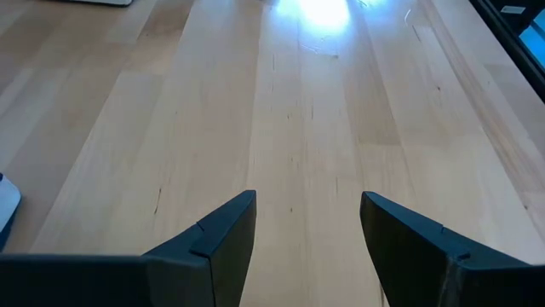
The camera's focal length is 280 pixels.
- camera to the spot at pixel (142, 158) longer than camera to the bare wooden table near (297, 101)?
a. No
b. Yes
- a
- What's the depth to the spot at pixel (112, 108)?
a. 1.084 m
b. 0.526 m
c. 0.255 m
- c
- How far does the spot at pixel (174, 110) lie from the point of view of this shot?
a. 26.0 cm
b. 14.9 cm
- a
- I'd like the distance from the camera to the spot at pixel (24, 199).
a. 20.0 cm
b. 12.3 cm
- a
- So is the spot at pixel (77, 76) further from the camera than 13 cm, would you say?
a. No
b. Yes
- b
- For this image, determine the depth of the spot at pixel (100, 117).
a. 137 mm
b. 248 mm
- b
